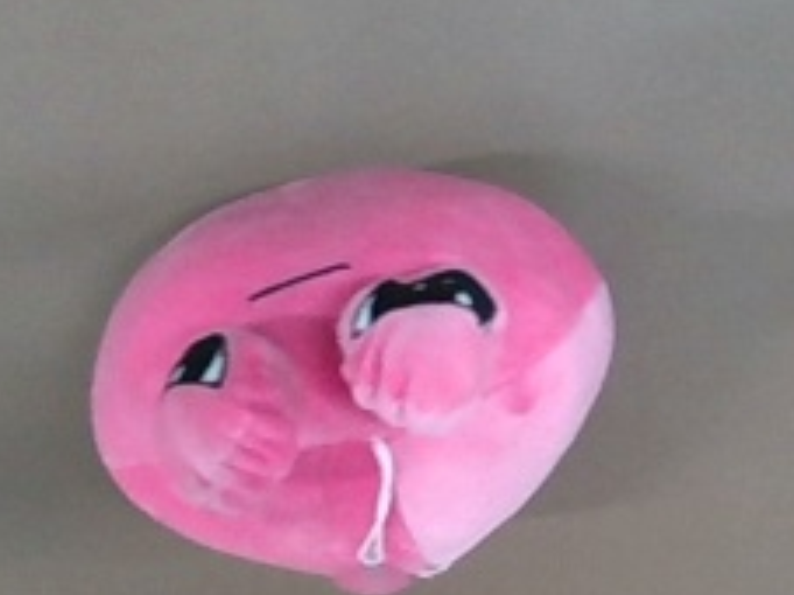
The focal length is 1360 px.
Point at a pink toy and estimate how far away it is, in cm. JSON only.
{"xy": [351, 376], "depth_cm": 38.4}
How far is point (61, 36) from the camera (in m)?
0.545
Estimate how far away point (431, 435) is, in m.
0.393
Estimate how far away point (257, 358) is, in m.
0.396
